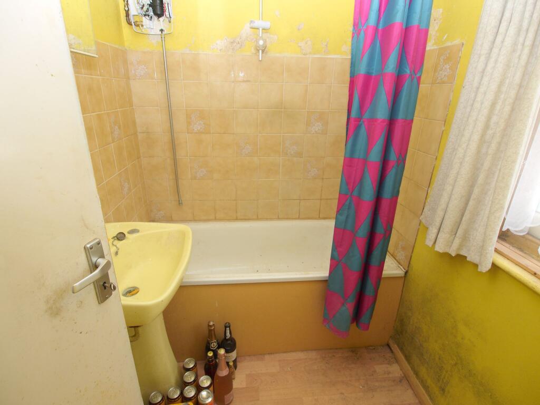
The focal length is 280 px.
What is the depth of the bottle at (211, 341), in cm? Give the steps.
Edge pixels: (209, 320), (216, 358)
Physical size ≈ 20.0 cm
Size in pixels = sqrt((216 - 209)^2 + (358 - 320)^2) = 39 px
Depth = focal length * physical size / size in pixels = 280 * 20.0 / 39 = 143.6 cm
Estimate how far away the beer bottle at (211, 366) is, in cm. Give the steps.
Edge pixels: (213, 351), (208, 376)
Physical size ≈ 12.4 cm
Size in pixels = sqrt((213 - 208)^2 + (376 - 351)^2) = 25 px
Depth = focal length * physical size / size in pixels = 280 * 12.4 / 25 = 138.9 cm
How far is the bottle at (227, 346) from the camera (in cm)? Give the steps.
Edge pixels: (227, 321), (229, 364)
Physical size ≈ 22.0 cm
Size in pixels = sqrt((229 - 227)^2 + (364 - 321)^2) = 43 px
Depth = focal length * physical size / size in pixels = 280 * 22.0 / 43 = 143.3 cm
